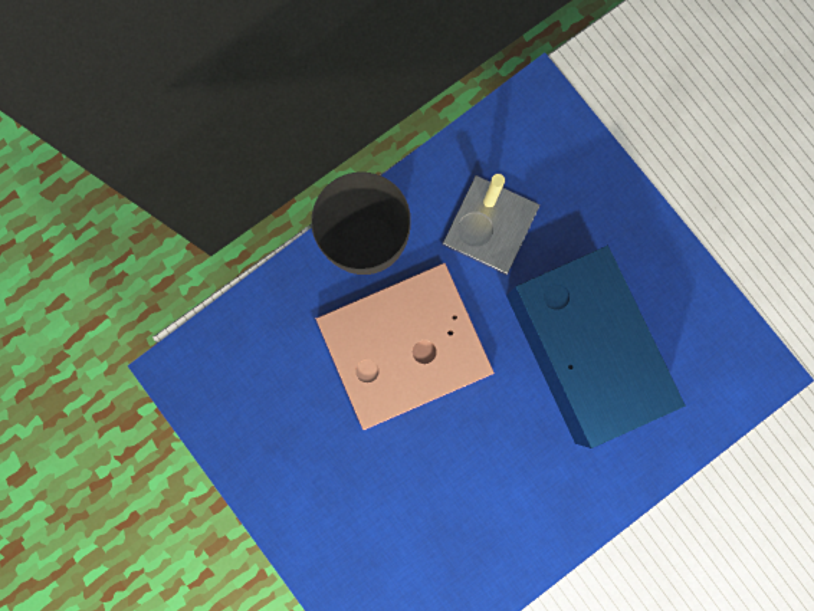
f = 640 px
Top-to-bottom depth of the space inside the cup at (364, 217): 0.085 m
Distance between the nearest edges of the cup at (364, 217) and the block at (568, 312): 0.111 m
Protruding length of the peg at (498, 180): 0.066 m
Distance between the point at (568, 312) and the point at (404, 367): 0.170 m
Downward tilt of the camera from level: 82 degrees
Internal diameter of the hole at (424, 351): 0.025 m
